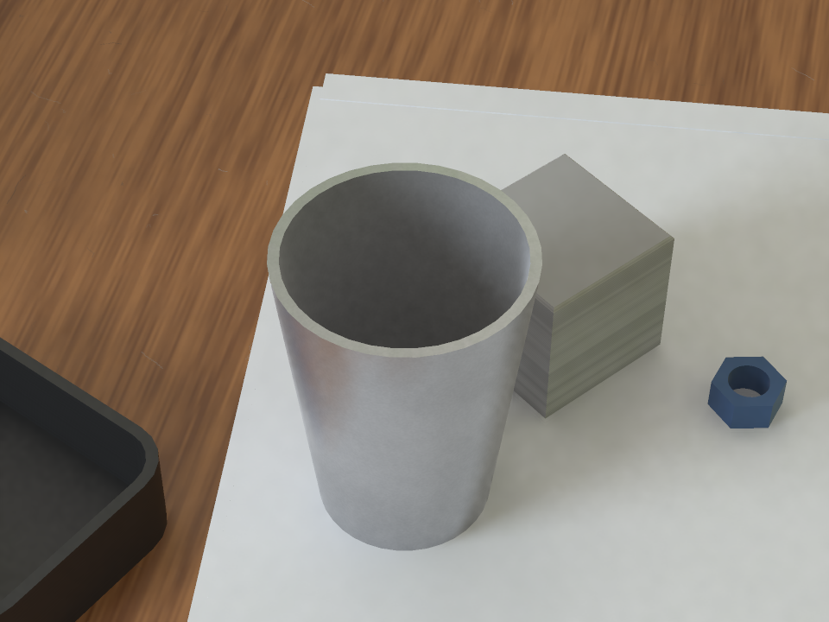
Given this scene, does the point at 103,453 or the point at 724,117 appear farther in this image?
the point at 103,453

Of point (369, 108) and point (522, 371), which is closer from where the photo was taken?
point (522, 371)

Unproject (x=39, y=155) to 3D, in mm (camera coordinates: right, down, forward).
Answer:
(-234, -97, 1269)

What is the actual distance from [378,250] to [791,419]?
0.451 feet

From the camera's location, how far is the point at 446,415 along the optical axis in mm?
514

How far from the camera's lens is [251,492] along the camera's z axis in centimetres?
57.8

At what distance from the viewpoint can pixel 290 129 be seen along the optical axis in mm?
1287

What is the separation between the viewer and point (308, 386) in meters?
0.521

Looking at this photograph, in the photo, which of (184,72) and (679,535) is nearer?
(679,535)

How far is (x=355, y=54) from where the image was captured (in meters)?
1.338

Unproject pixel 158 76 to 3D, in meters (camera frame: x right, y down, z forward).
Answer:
(-0.166, -0.152, 1.322)

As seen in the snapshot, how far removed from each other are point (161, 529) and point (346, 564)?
51.4cm

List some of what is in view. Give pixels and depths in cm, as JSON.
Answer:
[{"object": "cup", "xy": [404, 289], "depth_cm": 56.2}, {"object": "nut", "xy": [749, 378], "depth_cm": 60.2}]

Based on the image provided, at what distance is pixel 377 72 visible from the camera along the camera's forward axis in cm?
132.5

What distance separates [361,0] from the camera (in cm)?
137.7

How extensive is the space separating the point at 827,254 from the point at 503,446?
13.1 cm

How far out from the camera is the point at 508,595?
55.4cm

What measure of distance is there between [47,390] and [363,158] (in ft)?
1.483
